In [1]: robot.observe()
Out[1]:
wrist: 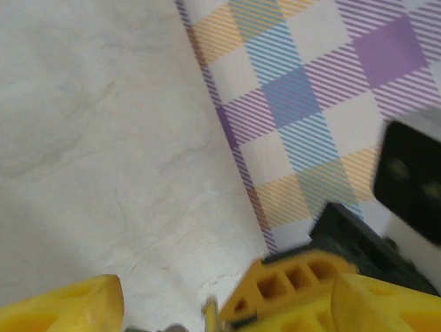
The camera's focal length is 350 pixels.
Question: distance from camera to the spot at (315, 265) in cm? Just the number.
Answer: 14.3

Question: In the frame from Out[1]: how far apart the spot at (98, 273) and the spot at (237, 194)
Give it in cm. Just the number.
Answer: 31.0

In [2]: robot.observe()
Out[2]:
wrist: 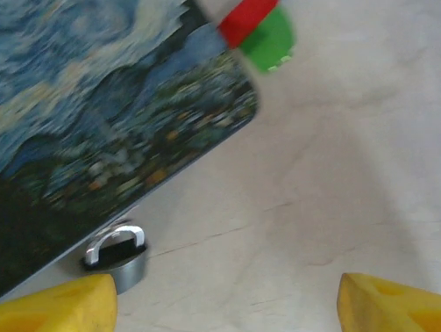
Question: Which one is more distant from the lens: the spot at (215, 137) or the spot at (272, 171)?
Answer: spot at (272, 171)

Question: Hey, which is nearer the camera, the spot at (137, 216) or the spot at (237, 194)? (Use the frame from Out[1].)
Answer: spot at (137, 216)

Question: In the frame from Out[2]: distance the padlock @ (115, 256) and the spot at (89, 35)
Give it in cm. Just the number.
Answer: 9.6

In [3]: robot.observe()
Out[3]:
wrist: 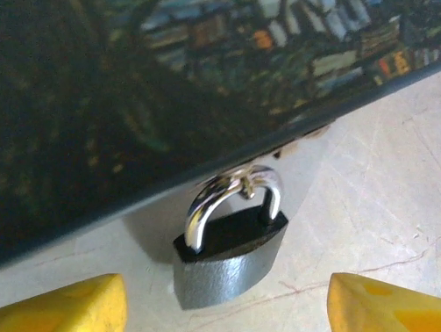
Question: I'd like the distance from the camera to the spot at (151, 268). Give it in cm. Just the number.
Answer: 10.8

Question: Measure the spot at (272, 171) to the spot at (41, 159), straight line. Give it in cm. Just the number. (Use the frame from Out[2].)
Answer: 16.8

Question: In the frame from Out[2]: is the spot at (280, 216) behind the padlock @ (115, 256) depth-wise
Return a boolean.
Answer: True

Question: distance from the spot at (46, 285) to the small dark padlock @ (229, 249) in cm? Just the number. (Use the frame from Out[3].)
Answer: 5.4

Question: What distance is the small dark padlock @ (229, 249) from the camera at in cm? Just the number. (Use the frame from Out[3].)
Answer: 8.8

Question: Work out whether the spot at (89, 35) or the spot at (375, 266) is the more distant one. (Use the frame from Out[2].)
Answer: spot at (375, 266)

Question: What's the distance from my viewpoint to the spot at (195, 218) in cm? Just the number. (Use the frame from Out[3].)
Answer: 8.4

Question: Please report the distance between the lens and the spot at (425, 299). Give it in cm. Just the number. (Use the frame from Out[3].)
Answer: 7.3

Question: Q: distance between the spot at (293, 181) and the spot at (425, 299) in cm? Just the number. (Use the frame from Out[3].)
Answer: 6.2

